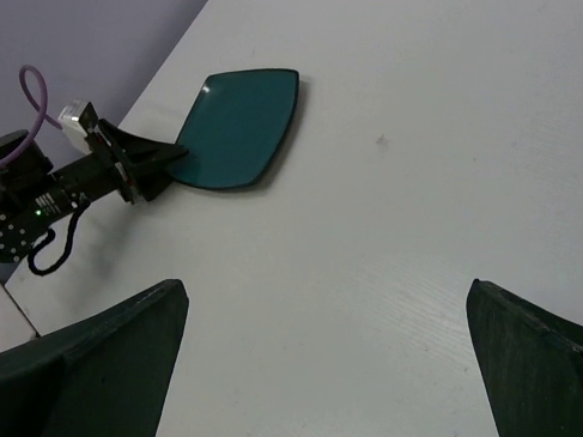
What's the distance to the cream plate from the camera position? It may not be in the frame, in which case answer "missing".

missing

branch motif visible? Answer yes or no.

no

Give the 3D distance separating the teal plate near <238, 129> and point <468, 162>. It may not be in the frame, in which case answer "missing".

30.1 cm

